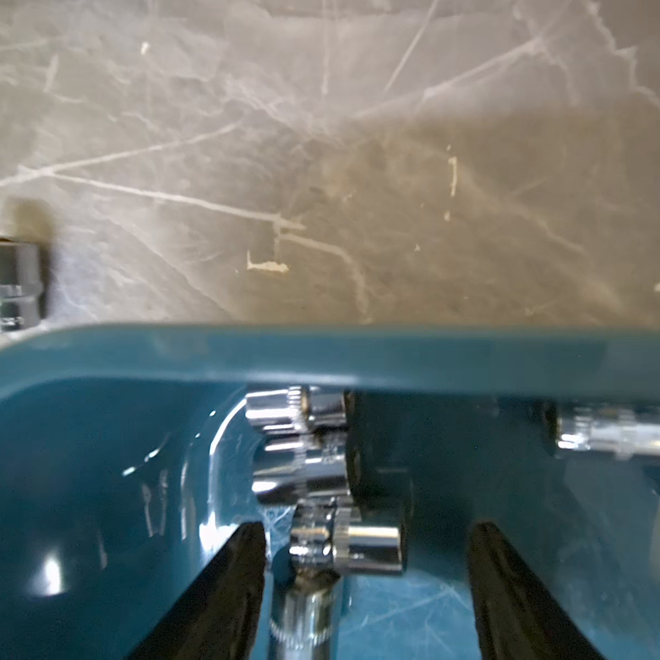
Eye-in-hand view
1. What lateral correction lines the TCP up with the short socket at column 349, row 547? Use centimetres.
0.2cm to the left.
